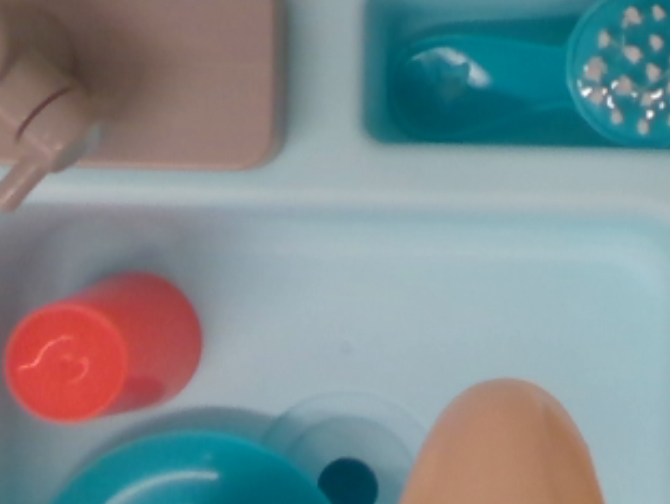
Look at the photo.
Measured across, the red cup comes to 1.3 in.
The distance from the camera to the red cup comes out to 13.2 in.
